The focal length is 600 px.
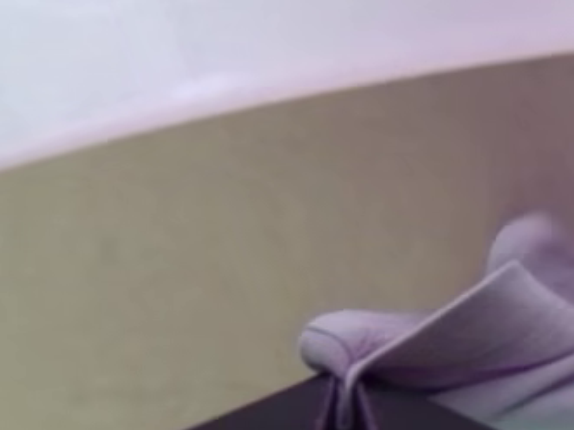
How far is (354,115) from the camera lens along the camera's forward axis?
1.073ft

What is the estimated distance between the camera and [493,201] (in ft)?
0.987

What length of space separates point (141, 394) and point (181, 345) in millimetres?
30

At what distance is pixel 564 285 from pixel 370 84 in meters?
0.156

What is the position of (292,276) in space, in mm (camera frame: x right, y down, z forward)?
(2, 29, 284)

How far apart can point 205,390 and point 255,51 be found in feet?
0.598

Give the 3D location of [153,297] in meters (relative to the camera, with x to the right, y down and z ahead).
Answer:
(-0.064, 0.039, 0.281)

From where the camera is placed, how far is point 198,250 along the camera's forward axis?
291 mm

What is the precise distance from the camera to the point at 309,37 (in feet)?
1.071

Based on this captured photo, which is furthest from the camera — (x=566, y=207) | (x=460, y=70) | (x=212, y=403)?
(x=460, y=70)

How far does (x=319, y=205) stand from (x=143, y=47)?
0.410 feet

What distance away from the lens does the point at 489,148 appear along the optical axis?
31.6cm

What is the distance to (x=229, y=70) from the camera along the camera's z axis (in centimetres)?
33.1

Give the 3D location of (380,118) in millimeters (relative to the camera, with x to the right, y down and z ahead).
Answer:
(51, -53, 325)

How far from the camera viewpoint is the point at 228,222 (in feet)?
0.977

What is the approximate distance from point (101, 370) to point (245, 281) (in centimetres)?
8.1

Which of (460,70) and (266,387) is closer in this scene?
(266,387)

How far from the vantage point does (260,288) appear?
0.282 meters

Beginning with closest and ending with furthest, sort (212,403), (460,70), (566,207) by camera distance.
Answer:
(212,403) < (566,207) < (460,70)

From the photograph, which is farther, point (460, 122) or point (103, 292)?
point (460, 122)

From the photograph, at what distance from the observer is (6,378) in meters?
0.263

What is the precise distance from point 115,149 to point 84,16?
78mm

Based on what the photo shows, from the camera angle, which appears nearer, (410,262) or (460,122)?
(410,262)
